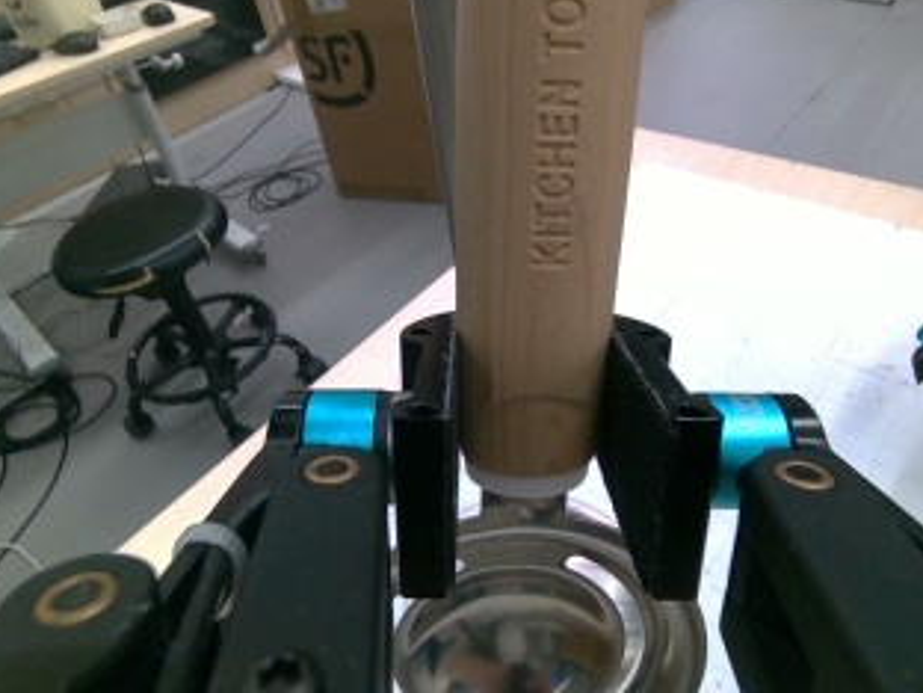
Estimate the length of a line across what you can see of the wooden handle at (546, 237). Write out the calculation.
Real size ≈ 2.3 cm
Edges: (457, 234), (619, 241)
Apparent size = √((619 - 457)² + (241 - 234)²) = 162 px
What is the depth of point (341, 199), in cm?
199.4
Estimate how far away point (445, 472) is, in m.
0.079
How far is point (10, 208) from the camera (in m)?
2.128
